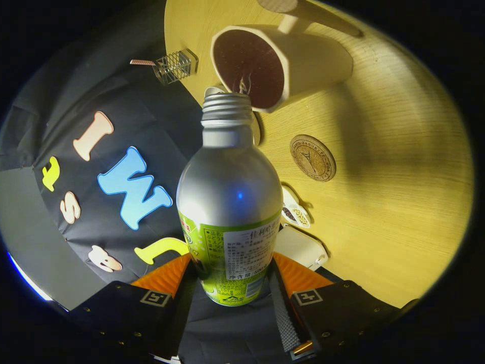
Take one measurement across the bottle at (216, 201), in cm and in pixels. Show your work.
True span ≈ 5.6 cm
Opposite edges: (178, 210), (280, 187)
Span in pixels = sqrt((280 - 178)^2 + (210 - 187)^2) = 105 px
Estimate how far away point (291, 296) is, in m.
0.068
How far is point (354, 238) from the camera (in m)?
0.270
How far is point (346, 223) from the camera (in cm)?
27.3
